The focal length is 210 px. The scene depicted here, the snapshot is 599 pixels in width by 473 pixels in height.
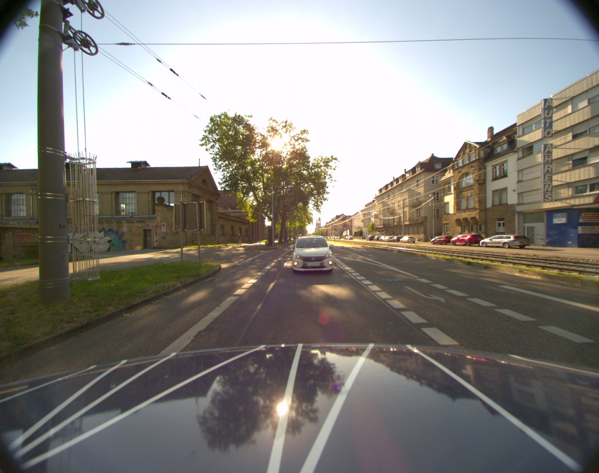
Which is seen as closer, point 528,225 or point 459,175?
point 528,225

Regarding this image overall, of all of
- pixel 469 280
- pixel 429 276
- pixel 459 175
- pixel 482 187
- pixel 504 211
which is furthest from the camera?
pixel 459 175

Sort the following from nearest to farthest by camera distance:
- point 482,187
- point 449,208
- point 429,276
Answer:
point 429,276, point 482,187, point 449,208

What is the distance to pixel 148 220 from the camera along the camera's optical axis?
20985mm

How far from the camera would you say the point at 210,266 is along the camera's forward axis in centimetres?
1015

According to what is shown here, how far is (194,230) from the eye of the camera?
9058 mm

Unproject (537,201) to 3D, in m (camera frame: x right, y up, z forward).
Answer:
(27.08, 4.26, 24.04)

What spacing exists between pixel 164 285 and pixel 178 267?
3031 millimetres

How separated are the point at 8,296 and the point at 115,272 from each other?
3.18 m

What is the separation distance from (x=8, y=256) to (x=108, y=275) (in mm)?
7314

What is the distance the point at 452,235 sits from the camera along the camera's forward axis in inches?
1490

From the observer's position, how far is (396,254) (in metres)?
15.2

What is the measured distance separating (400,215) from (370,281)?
5789cm

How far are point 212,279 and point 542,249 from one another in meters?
30.3

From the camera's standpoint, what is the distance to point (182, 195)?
25.0 metres

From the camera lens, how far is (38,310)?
4245 millimetres

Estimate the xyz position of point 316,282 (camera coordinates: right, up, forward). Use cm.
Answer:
(53, -151, 727)

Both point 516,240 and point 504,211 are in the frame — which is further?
point 504,211

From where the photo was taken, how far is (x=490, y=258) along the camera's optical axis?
1412 centimetres

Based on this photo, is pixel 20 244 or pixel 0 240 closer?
pixel 0 240

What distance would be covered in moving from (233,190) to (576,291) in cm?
2685

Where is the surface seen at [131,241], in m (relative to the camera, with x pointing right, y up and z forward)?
(-16.97, -0.28, 21.10)

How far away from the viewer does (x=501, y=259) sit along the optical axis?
13.4 m
